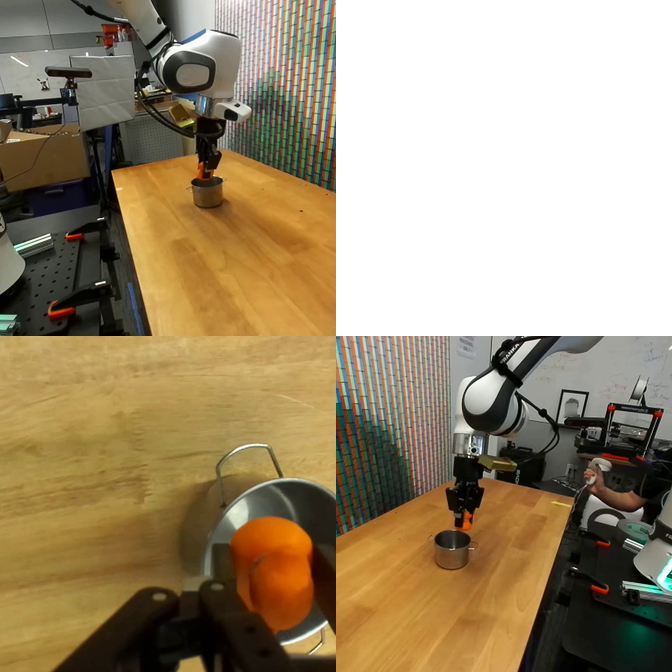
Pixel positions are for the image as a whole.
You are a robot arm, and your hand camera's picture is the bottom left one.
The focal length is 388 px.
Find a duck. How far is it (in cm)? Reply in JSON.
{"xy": [282, 584], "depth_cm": 14.5}
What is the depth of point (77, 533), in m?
0.250
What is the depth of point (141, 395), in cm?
24.2
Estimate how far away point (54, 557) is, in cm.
25.0
